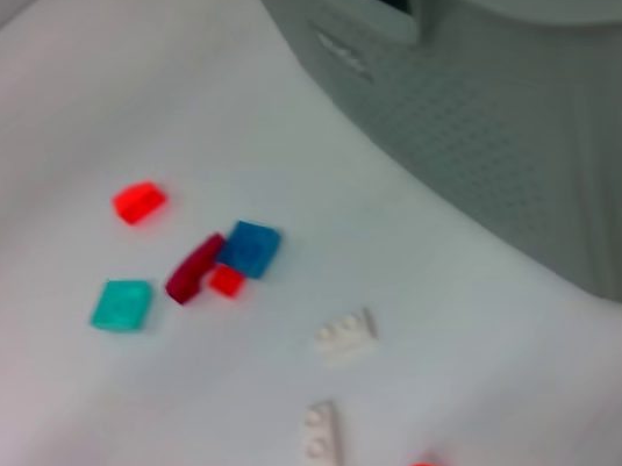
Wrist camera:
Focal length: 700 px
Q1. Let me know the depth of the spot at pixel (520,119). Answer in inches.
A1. It's about 9.4 inches away.

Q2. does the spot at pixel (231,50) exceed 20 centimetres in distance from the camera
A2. Yes

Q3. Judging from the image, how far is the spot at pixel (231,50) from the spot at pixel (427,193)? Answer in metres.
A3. Just about 0.246 metres.

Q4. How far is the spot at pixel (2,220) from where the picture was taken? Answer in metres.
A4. About 0.588 metres.

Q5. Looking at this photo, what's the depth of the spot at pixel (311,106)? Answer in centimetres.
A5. Approximately 49.7 centimetres.

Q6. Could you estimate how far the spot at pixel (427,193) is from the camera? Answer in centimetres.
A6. Roughly 41.0 centimetres.

